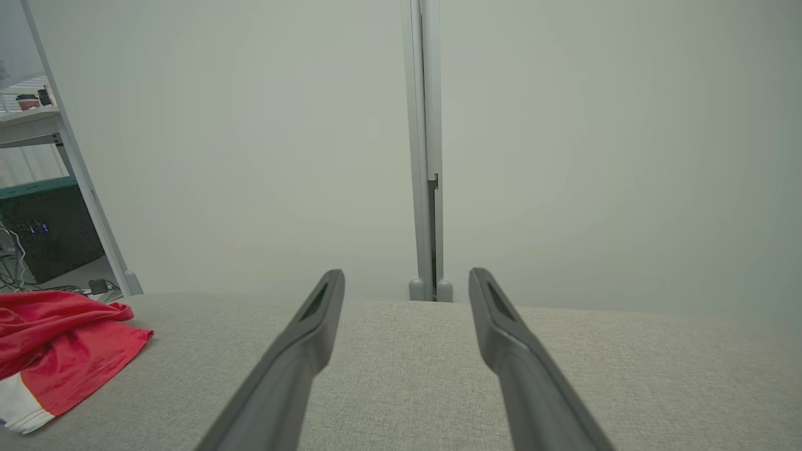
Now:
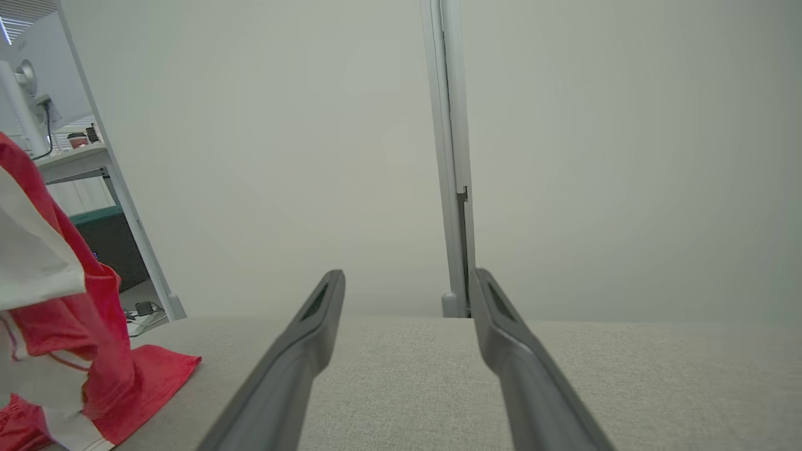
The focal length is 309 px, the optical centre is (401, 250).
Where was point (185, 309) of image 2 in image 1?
[142, 285]
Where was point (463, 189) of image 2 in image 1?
[434, 176]
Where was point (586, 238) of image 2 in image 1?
[547, 230]
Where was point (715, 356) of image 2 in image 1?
[652, 340]
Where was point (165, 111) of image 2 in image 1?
[125, 75]
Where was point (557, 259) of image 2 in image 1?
[520, 249]
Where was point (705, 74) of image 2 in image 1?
[666, 79]
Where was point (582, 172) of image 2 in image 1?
[547, 167]
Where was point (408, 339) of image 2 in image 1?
[369, 319]
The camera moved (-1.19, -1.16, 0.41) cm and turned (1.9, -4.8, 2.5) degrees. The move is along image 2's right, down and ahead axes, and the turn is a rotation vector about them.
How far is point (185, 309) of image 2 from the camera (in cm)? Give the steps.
Same point in image 1: (142, 285)
Lens distortion: small
With the camera's turn undone = (142, 285) rotated by (-1.9, 4.8, -2.5) degrees = (184, 303)
Disparity in y = 303 - 309 = -6 px, too small to triangulate
Depth by eye: about 105.4 cm
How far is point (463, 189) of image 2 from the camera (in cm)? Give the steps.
Same point in image 1: (434, 176)
Lens distortion: small
With the camera's turn undone = (434, 176) rotated by (-1.9, 4.8, -2.5) degrees = (457, 184)
Disparity in x = 457 - 463 = -6 px, too small to triangulate
Depth by eye: about 67.4 cm
